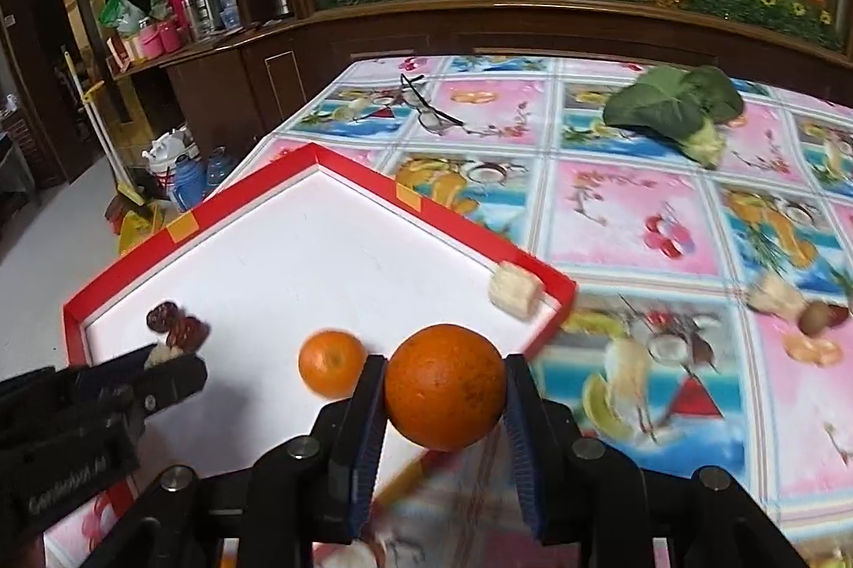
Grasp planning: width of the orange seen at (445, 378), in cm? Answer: It's about 3.0 centimetres across.
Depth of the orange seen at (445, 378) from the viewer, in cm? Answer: Depth: 9.9 centimetres.
